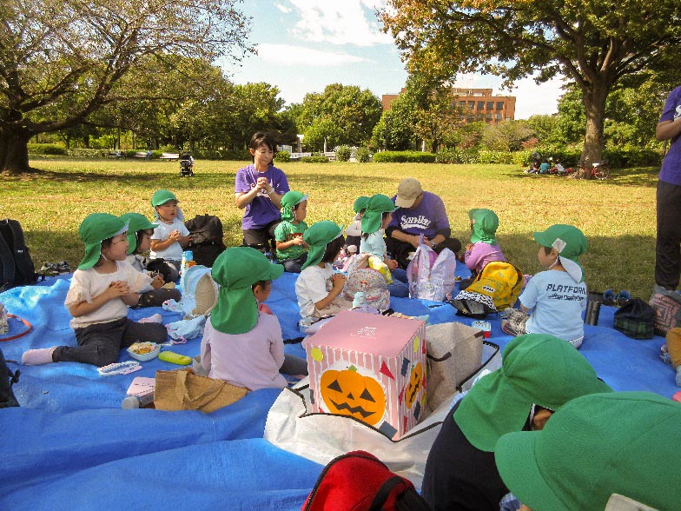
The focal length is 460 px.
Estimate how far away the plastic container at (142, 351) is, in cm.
347.5
